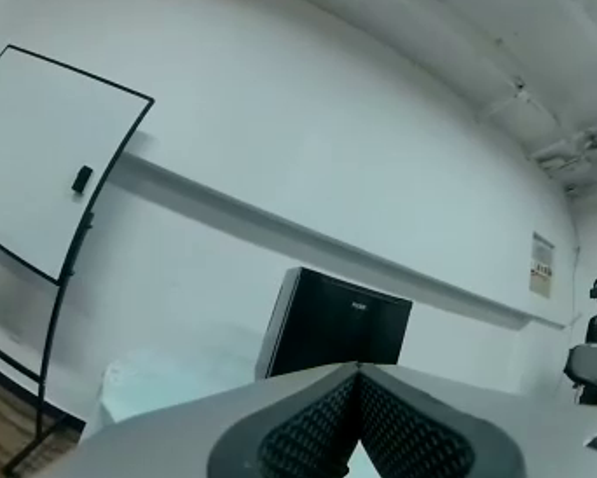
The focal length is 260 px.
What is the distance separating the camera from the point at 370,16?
59.06 inches

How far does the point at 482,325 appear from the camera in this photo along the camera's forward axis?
162.7cm

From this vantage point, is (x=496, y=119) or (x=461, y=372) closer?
(x=461, y=372)

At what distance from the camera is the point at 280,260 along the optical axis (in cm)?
141.6

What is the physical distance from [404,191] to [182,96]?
4.457 ft

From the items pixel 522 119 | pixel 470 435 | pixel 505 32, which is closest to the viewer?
pixel 470 435

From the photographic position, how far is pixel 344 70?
152.8 centimetres

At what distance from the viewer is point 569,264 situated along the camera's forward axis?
1836 mm

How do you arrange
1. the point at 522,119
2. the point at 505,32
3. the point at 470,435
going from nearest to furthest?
the point at 470,435
the point at 505,32
the point at 522,119

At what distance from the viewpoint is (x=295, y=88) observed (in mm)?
1429

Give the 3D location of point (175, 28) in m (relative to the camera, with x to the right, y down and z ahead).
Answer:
(-0.809, -1.249, 1.327)

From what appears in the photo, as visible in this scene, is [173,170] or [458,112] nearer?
[173,170]

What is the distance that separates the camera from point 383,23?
1.512 m

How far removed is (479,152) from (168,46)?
2280mm

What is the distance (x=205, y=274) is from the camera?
1.334 meters

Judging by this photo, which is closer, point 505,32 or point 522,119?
point 505,32

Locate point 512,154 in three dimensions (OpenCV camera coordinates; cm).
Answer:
(190.0, -78.2, 181.1)

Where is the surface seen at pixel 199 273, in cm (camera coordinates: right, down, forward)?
(-49.8, 17.0, 133.0)

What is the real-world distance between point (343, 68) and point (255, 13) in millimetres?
714

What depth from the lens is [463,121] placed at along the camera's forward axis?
171.3cm

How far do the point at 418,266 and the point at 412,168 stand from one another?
2.060ft

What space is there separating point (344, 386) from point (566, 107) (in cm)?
278.9

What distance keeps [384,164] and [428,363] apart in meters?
1.328
